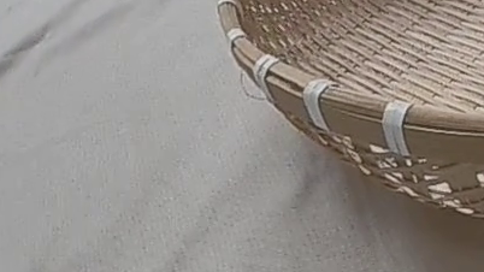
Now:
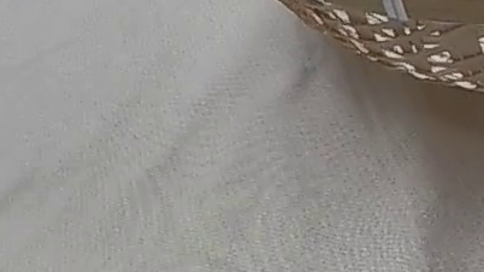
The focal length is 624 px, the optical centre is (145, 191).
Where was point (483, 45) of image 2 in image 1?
[481, 179]
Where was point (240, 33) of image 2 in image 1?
[245, 137]
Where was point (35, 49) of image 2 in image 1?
[44, 137]
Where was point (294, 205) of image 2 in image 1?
out of view
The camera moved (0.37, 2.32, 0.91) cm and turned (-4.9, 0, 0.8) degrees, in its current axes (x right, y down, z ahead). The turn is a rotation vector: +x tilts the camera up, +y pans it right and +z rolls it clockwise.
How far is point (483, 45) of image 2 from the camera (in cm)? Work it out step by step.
Match in image 1: (481, 179)
Lens distortion: too large to triangulate
Depth by eye: about 16.8 cm
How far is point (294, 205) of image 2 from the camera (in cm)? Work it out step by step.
Match in image 1: out of view, so can't triangulate
Depth by eye: about 23.0 cm
